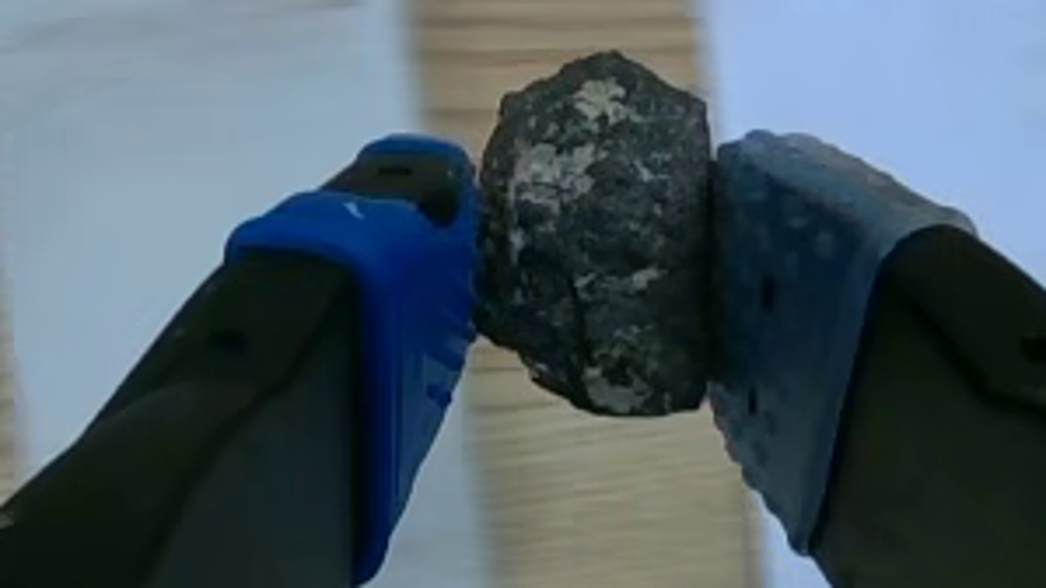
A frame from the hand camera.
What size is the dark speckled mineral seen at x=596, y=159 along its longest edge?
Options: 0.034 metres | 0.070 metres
0.034 metres
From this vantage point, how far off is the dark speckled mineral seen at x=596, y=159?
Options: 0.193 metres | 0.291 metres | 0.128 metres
0.128 metres
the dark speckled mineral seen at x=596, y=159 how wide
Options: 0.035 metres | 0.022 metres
0.022 metres
